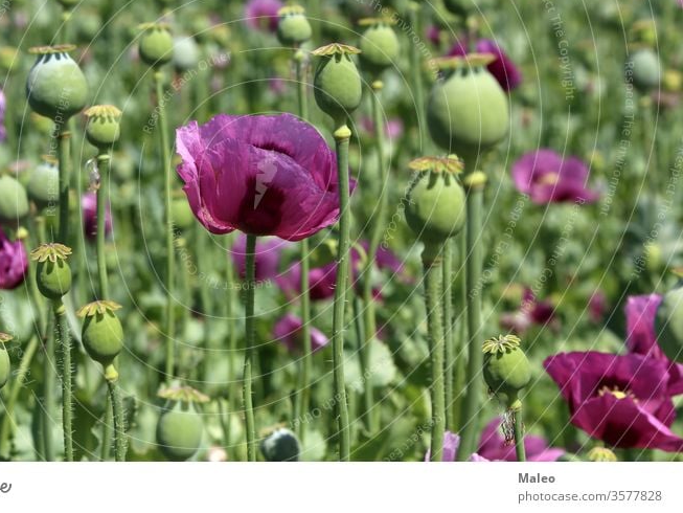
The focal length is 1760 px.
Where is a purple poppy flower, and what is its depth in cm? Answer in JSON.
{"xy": [258, 175], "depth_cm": 83.1}
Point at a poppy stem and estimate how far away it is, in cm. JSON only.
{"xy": [341, 290], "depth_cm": 84.7}
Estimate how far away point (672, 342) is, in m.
0.896
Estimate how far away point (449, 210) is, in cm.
81.8
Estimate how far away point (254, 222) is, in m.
0.847
